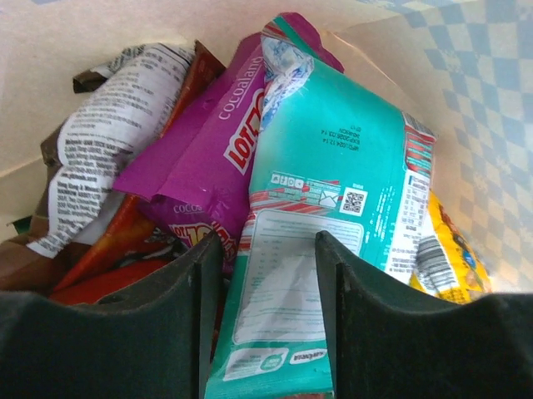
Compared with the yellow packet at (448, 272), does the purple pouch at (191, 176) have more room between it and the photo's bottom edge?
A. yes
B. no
A.

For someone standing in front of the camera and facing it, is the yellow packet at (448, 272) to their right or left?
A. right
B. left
B.

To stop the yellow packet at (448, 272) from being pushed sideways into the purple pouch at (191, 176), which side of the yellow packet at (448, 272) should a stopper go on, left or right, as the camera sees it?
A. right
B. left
B.

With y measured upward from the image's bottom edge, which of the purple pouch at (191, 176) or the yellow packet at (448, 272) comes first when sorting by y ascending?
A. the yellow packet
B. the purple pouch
A.

